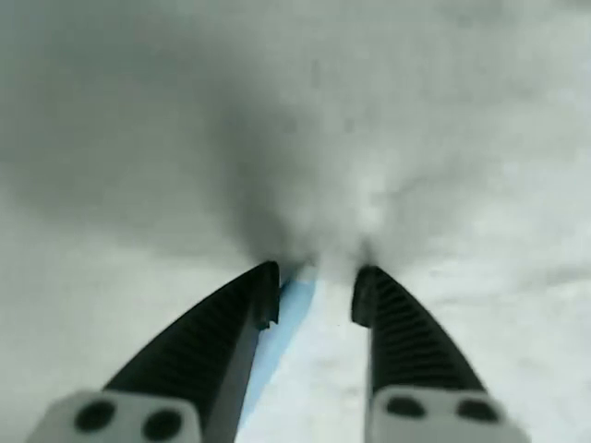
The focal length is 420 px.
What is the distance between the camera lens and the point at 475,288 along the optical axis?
0.481ft

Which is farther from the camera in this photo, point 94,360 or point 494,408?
point 94,360

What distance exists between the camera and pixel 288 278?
0.491 feet

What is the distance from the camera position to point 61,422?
70 millimetres

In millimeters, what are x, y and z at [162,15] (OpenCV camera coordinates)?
(-38, -56, 112)

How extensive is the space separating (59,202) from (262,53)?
0.085 m

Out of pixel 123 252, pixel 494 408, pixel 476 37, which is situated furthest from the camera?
pixel 123 252

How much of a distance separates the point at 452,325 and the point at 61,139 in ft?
0.482

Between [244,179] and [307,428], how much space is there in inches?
4.85

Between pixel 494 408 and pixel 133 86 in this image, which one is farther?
pixel 133 86

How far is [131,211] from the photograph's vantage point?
0.461 ft

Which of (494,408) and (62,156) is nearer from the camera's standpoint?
(494,408)

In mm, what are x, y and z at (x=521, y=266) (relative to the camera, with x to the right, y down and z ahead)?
(73, 15, 141)

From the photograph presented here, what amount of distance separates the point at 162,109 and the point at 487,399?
0.364 feet

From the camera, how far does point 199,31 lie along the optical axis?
0.113 m

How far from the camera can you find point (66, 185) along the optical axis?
137 mm

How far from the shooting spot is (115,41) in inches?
4.56

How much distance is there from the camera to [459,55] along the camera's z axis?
113 millimetres

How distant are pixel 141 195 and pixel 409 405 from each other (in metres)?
0.104

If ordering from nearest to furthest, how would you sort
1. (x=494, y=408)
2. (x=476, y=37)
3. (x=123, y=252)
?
(x=494, y=408) < (x=476, y=37) < (x=123, y=252)

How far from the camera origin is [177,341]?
0.098 meters

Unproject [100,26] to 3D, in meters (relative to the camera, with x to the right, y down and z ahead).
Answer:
(-0.056, -0.053, 0.114)

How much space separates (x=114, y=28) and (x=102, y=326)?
0.111 metres
